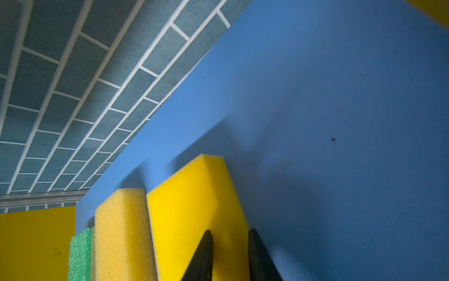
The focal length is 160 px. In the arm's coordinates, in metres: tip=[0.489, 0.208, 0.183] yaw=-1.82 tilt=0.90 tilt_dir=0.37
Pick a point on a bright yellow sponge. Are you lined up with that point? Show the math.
Bright yellow sponge: at (191, 204)
Spot straight below the gripper: (226, 237)
Gap right in the image ≈ -0.022 m
Gap up in the image ≈ 0.017 m
Image right, in the arm's axes = (cos(yaw), sin(yaw)) = (cos(-1.82), sin(-1.82)) = (-0.247, -0.969)
Image up, in the arm's axes = (-sin(yaw), cos(yaw)) = (0.969, -0.247)
Move = gap right × image right + gap up × image up = -0.022 × (-0.247, -0.969) + 0.017 × (0.969, -0.247) = (0.022, 0.017) m
Target = tip + move = (0.489, 0.208) + (0.022, 0.017) = (0.511, 0.225) m
Length of the move = √(0.022² + 0.017²) = 0.028 m
Lined up (within 0.02 m)? 0.028 ≥ 0.02, so no
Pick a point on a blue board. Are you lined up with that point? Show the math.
Blue board: at (315, 97)
Spot straight below the gripper: (226, 237)
Gap right in the image ≈ 0.054 m
Gap up in the image ≈ 0.077 m
Image right, in the arm's axes = (cos(yaw), sin(yaw)) = (cos(-1.82), sin(-1.82)) = (-0.247, -0.969)
Image up, in the arm's axes = (-sin(yaw), cos(yaw)) = (0.969, -0.247)
Move = gap right × image right + gap up × image up = 0.054 × (-0.247, -0.969) + 0.077 × (0.969, -0.247) = (0.061, -0.071) m
Target = tip + move = (0.489, 0.208) + (0.061, -0.071) = (0.550, 0.137) m
Length of the move = √(0.061² + (-0.071)²) = 0.094 m
Lined up (within 0.02 m)? 0.094 ≥ 0.02, so no
